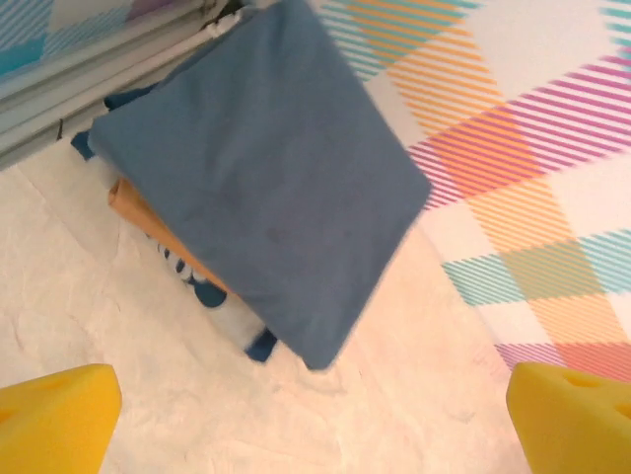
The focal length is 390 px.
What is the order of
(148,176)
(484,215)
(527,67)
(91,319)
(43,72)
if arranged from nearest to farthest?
1. (148,176)
2. (91,319)
3. (43,72)
4. (527,67)
5. (484,215)

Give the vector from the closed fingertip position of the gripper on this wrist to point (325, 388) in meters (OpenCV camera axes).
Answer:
(0.015, 0.109, 0.277)

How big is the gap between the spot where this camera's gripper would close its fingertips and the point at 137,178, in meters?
0.178

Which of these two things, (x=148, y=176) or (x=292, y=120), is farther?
(x=292, y=120)

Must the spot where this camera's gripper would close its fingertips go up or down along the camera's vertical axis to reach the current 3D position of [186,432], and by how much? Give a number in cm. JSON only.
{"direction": "down", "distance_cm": 10.7}

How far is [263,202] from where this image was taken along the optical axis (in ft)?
0.878

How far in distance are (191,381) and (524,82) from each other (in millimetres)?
381

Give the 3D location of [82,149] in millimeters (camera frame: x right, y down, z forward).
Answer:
(-161, -63, 272)

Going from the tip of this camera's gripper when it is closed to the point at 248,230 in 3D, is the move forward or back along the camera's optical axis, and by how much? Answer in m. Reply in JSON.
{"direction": "forward", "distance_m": 0.168}

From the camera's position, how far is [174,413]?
0.279m

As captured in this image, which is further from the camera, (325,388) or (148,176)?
(325,388)

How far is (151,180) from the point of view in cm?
22.6

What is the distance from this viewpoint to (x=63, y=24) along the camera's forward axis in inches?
10.63

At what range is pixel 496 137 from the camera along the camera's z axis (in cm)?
39.1

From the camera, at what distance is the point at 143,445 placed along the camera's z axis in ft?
0.859

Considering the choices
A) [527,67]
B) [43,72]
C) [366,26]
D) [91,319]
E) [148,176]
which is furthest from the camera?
[366,26]

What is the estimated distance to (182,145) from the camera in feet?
0.771

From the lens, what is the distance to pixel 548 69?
1.085 feet

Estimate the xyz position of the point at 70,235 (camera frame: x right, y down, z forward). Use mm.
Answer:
(-162, -2, 259)

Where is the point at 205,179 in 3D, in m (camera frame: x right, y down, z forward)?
(-0.065, -0.037, 0.241)

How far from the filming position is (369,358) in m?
0.415

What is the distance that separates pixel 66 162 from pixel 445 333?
1.524ft

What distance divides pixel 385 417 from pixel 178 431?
0.229m

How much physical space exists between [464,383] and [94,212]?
48.8 cm

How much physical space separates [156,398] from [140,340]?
1.69 inches

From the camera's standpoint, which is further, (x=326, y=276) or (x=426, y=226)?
(x=426, y=226)

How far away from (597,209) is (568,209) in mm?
25
